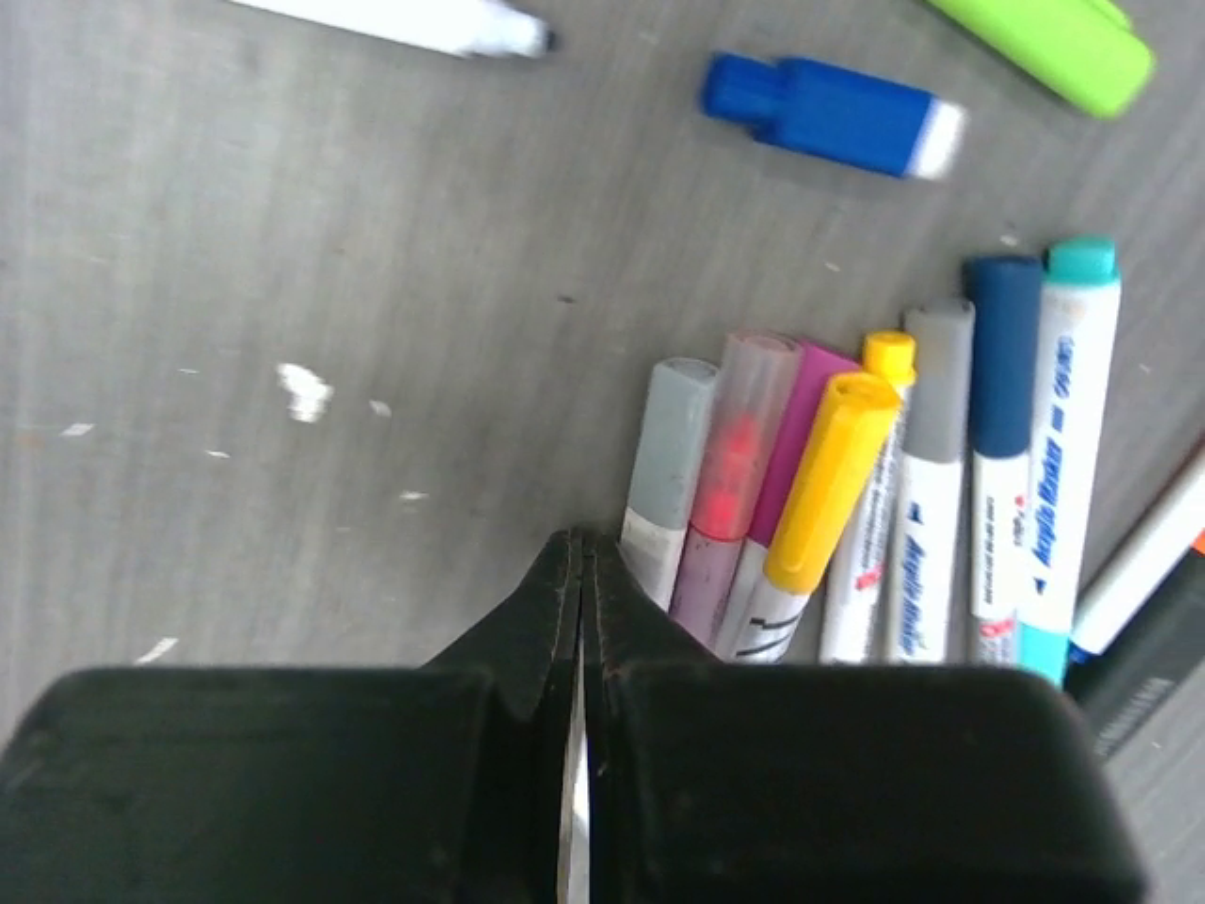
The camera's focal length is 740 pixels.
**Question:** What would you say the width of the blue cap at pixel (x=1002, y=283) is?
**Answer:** That'd be about 1.1 centimeters.

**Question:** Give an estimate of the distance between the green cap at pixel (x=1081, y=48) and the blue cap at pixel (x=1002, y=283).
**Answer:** It comes to 3.7 centimeters.

